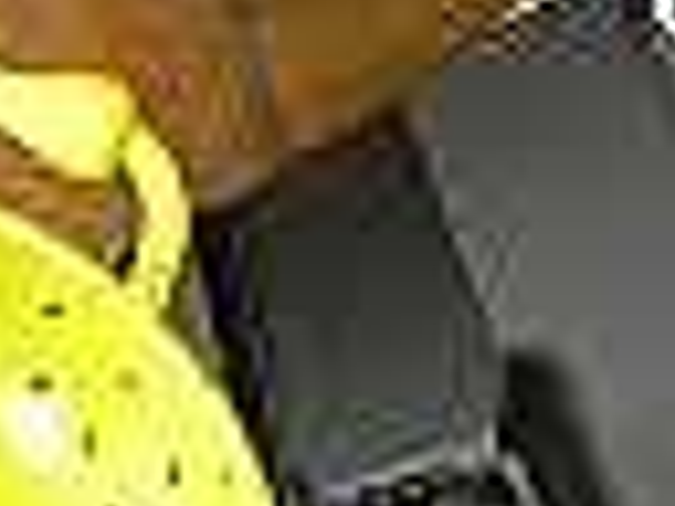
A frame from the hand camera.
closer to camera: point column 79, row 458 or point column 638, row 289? point column 79, row 458
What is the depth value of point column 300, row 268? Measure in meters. roughly 0.598 metres
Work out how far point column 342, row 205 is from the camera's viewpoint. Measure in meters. roughly 0.586 metres
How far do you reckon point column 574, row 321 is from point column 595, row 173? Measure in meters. roughly 0.077 metres
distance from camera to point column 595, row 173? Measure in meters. roughly 0.529 metres
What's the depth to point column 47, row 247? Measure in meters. roughly 0.139 metres
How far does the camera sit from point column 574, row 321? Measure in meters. roughly 0.526 metres
